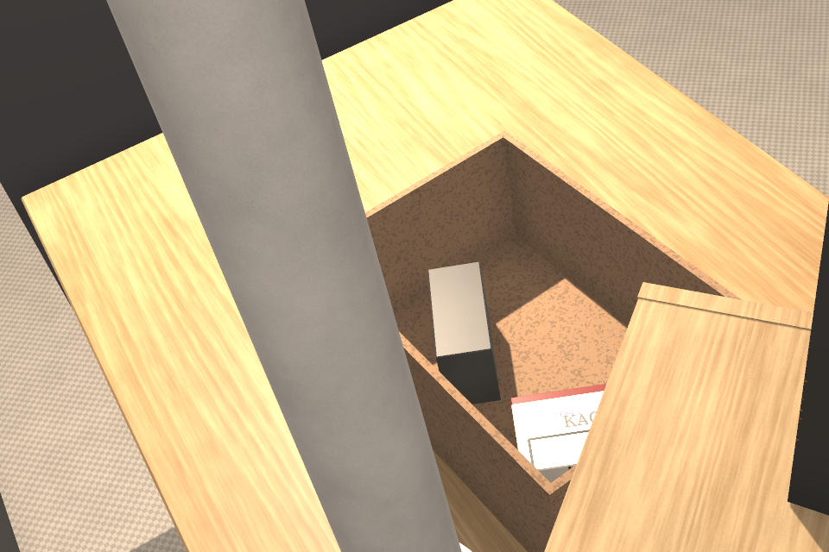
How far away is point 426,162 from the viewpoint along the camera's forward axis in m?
1.110

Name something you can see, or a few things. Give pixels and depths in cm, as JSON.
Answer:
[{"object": "box", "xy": [464, 331], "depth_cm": 85.6}]

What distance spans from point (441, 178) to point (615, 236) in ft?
0.500

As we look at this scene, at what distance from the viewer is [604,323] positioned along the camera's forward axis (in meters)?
0.923

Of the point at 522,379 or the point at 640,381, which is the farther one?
the point at 522,379

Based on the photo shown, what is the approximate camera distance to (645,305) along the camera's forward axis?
468 millimetres

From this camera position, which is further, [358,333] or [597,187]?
[597,187]

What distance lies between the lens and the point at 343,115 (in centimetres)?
118.8

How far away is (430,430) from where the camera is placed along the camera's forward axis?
843 millimetres

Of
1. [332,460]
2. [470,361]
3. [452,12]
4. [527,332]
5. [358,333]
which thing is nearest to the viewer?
[358,333]

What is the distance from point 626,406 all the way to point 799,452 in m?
0.078

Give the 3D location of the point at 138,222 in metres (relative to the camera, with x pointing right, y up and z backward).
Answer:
(-0.278, 0.054, -1.118)

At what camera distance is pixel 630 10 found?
2603 millimetres

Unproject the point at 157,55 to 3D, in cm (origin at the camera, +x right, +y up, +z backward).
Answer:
(-7.8, 6.7, -33.7)

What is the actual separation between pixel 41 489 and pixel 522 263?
123.5 centimetres

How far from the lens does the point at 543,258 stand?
3.238 feet

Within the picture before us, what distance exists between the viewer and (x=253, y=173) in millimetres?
366

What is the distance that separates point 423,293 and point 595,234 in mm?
174
